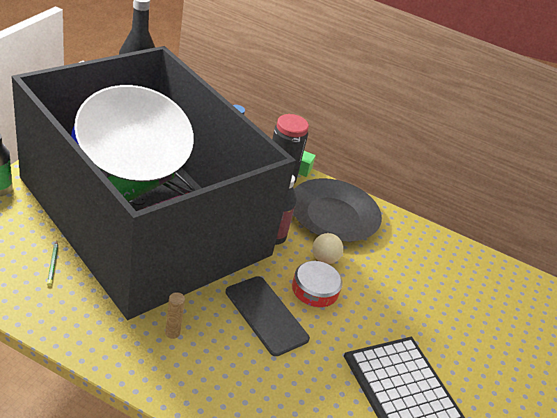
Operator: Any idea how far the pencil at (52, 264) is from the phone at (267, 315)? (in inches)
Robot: roughly 14.4 inches
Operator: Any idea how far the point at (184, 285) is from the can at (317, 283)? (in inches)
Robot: roughly 8.9 inches
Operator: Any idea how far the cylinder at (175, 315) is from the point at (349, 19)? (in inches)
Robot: roughly 32.0 inches
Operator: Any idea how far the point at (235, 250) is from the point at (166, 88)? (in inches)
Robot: roughly 15.2 inches
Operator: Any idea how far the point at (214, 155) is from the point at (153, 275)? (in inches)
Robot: roughly 12.4 inches
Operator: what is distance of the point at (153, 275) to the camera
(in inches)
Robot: roughly 41.1 inches
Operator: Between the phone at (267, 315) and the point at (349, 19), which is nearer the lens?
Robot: the phone at (267, 315)
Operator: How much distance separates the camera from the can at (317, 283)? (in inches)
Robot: roughly 45.7 inches
